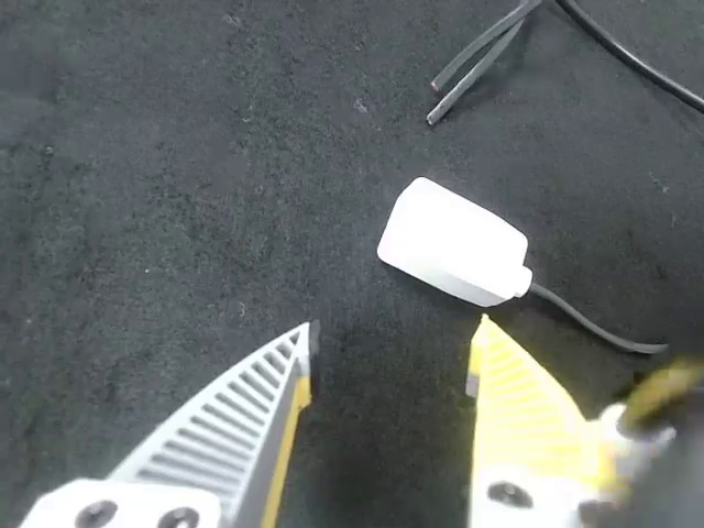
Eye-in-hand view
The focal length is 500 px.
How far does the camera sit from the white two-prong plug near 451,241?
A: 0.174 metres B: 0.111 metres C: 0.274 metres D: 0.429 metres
A
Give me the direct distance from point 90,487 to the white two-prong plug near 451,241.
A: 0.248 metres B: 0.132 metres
B
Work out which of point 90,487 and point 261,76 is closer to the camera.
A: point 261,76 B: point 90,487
B
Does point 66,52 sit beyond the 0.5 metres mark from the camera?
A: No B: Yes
A
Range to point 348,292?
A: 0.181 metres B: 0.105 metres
A
